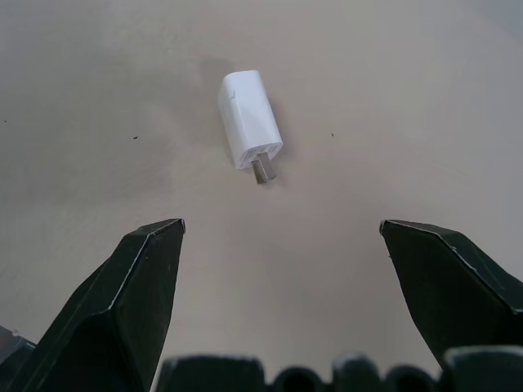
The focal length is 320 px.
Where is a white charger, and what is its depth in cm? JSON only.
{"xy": [248, 116], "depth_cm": 19.2}
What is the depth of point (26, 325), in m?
0.168
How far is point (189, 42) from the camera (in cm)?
22.7
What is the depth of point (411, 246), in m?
0.086
